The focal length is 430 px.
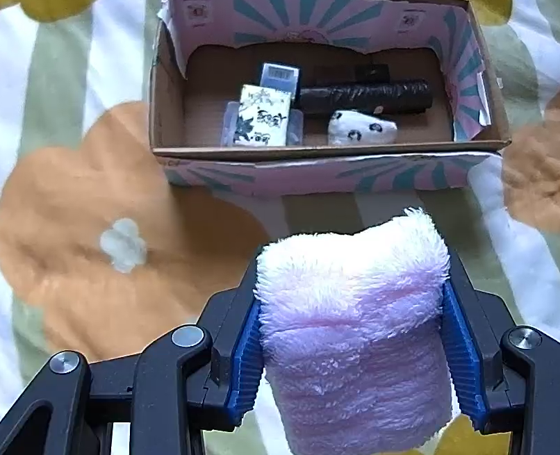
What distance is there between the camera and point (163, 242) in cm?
39.3

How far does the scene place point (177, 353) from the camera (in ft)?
0.263

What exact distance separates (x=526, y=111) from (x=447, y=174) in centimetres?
17.5

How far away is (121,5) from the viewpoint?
0.428 m

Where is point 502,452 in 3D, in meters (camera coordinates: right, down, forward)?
(0.187, 0.218, 0.317)

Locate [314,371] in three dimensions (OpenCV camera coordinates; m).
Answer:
(0.007, 0.033, 0.093)

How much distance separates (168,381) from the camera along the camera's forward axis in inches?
2.88

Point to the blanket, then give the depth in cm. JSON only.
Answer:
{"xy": [10, 58], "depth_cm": 39.4}

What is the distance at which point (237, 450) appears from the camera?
32.1cm

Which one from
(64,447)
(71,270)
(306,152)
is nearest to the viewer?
(64,447)

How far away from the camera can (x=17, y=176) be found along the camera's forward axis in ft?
1.237

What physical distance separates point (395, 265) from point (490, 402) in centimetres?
4.1

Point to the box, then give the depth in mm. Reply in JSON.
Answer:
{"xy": [330, 162], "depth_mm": 356}

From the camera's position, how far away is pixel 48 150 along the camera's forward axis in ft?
1.281

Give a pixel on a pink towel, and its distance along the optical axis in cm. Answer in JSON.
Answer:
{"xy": [354, 343], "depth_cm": 9.2}

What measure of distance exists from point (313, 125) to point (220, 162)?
140 mm

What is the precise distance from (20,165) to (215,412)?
0.408m

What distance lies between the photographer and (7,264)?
0.352 metres

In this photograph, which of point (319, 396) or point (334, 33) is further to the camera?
point (334, 33)

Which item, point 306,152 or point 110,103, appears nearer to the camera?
point 306,152
